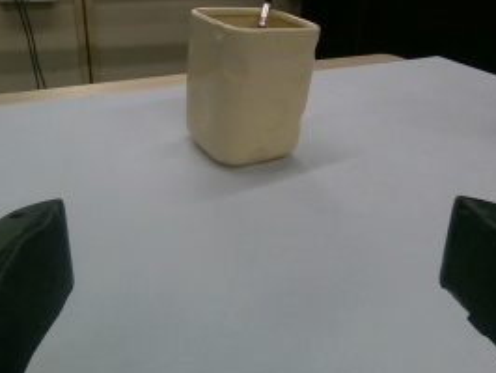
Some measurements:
Q: What is the length of the cup at <250, 86> at its widest or tallest, whichever is longer (cm)?
A: 14
Q: Give your best guess for how wide the cup at <250, 86> is. Answer in cm.
A: 10
Q: Let me know the depth of the cup at <250, 86>. Answer in cm.
A: 29
